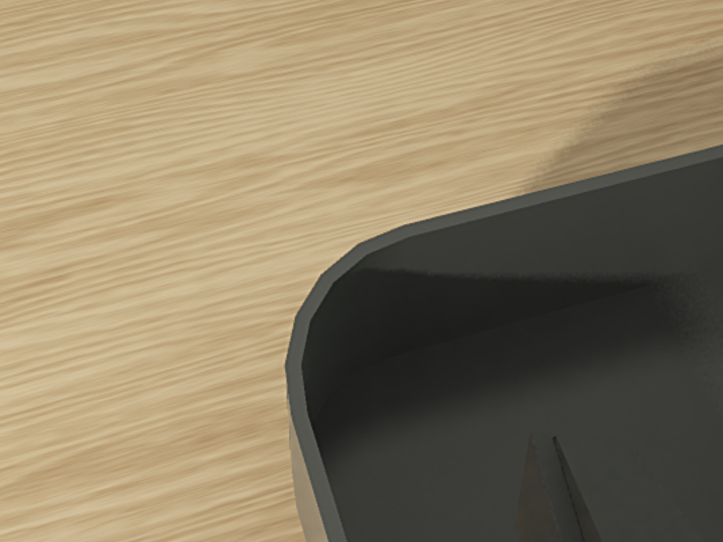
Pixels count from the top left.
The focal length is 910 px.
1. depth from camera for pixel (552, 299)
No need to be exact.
Around 0.30 meters.
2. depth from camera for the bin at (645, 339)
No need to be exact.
Around 0.30 meters.
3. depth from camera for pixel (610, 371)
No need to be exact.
Around 0.30 meters.
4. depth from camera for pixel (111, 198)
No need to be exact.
Around 0.32 meters.
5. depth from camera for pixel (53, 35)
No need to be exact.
Around 0.36 meters.
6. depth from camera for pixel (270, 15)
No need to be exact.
Around 0.37 meters.
